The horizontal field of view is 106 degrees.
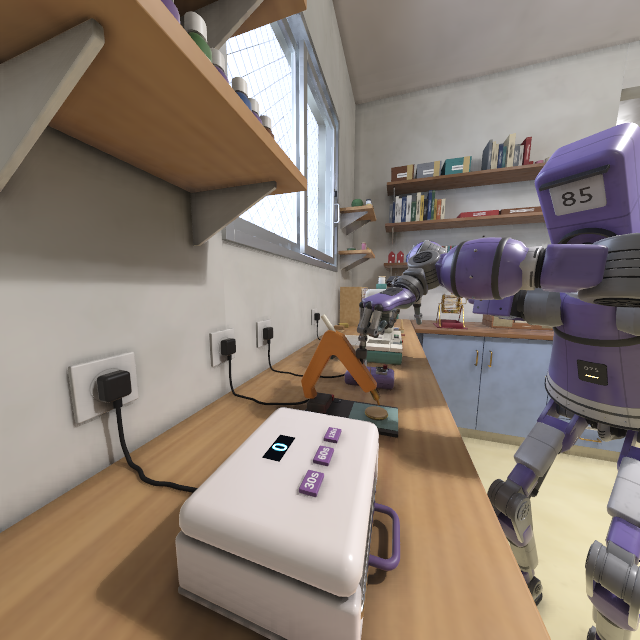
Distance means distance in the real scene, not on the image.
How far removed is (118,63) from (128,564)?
47.9 cm

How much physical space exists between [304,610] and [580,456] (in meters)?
2.304

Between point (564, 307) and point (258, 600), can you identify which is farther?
point (564, 307)

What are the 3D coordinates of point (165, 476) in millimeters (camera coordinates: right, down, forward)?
(-231, 234, 355)

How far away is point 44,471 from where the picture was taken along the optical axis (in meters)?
0.309

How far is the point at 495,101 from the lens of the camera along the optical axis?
1.848m

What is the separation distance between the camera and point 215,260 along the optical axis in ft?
1.910

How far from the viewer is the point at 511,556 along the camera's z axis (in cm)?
25.1

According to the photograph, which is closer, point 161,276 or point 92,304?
point 92,304

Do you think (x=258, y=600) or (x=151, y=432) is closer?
(x=258, y=600)

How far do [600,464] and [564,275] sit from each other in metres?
2.031

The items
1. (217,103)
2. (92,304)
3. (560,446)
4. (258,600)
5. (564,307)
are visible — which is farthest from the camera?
(560,446)

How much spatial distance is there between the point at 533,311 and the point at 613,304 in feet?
0.977

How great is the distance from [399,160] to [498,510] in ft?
7.948

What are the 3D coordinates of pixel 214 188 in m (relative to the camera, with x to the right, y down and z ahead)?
(-0.212, -0.264, 0.478)

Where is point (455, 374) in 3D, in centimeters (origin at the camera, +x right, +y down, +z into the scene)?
(95.6, 38.5, 167.9)

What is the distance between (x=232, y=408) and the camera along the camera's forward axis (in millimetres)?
557

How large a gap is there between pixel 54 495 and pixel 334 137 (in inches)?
76.30

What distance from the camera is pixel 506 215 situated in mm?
1717

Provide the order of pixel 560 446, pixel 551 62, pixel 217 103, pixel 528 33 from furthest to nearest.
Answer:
pixel 551 62 → pixel 528 33 → pixel 560 446 → pixel 217 103

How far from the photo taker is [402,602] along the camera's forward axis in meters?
0.213

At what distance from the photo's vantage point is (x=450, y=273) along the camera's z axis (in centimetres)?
45.2

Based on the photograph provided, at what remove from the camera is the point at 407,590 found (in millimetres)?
222
